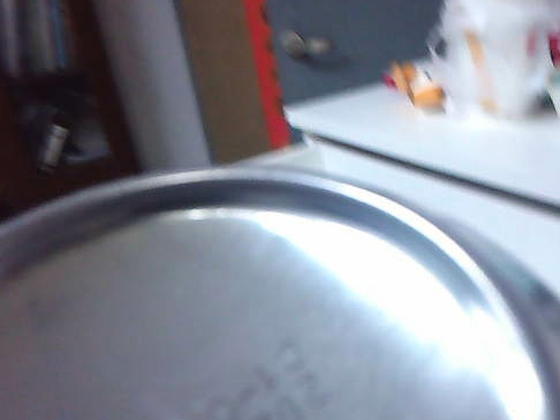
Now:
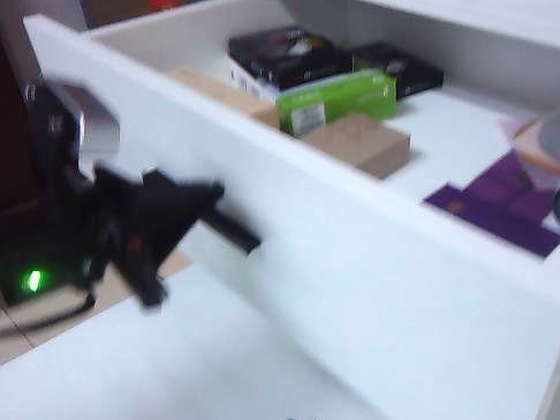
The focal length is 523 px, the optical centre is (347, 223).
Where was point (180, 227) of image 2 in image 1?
out of view
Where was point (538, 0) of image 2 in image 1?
out of view
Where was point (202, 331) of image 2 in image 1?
out of view
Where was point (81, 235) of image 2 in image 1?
out of view
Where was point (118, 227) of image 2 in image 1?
out of view
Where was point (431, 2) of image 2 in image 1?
[482, 164]
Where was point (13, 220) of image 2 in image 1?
out of view
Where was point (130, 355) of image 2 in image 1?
out of view
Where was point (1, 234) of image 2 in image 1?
out of view
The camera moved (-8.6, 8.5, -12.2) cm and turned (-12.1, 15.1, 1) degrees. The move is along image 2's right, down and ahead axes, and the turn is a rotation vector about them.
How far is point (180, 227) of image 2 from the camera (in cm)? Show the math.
Same point in image 1: out of view, so can't triangulate
Depth ≈ 36.8 cm
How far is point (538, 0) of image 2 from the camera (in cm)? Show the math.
Same point in image 1: out of view, so can't triangulate
Depth ≈ 49.1 cm
